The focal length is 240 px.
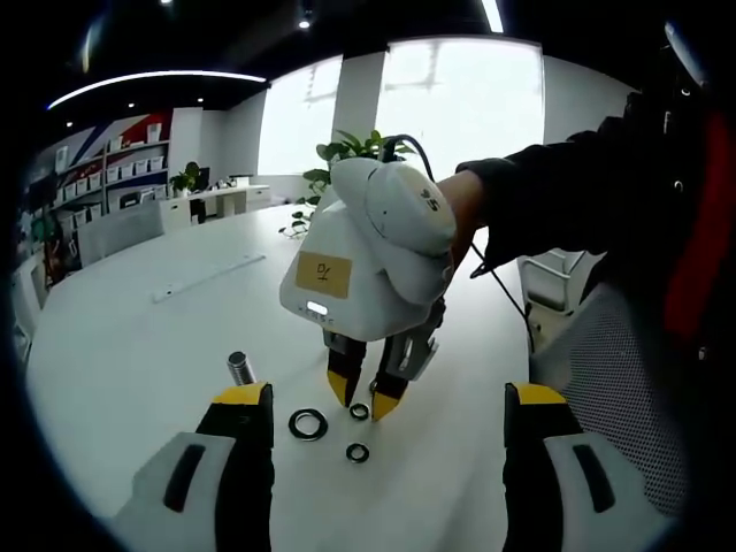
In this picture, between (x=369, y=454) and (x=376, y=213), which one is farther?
(x=369, y=454)

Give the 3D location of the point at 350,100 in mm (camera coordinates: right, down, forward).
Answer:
(-414, -2229, 2384)

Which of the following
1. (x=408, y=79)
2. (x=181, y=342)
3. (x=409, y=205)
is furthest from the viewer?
(x=408, y=79)

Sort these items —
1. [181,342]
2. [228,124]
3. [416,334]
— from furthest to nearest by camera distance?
1. [228,124]
2. [181,342]
3. [416,334]

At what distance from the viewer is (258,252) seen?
550mm

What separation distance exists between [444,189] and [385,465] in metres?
0.219

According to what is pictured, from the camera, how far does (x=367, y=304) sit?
0.090 metres

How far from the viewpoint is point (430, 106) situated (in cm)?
204.6

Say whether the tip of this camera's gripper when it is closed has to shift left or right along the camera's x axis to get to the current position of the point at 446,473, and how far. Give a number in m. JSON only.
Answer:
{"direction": "right", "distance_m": 0.048}

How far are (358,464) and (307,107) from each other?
384.4 centimetres

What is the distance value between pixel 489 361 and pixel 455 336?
64 mm

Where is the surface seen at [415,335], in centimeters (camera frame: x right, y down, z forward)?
(2.1, 3.5, 15.5)

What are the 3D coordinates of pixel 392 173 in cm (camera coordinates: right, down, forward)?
(0.3, -3.5, 7.3)

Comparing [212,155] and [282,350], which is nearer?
[282,350]

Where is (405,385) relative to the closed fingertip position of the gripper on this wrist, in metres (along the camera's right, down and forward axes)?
(0.013, 0.021, 0.057)

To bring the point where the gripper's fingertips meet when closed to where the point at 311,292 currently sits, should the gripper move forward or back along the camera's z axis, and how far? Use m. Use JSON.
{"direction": "back", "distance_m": 0.021}

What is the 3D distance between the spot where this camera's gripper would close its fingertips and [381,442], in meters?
0.102

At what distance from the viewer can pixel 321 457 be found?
6.15 inches

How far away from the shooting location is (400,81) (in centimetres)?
205.5

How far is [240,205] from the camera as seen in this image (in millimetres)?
2681

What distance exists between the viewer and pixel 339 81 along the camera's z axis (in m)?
2.330

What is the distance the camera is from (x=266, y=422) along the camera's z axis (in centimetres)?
7.6

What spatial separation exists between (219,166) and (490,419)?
600.8cm

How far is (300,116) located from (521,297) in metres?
3.723

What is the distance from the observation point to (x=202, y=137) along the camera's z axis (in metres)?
3.380

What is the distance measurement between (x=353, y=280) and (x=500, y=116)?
2581 mm

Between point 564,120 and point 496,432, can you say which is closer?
point 496,432
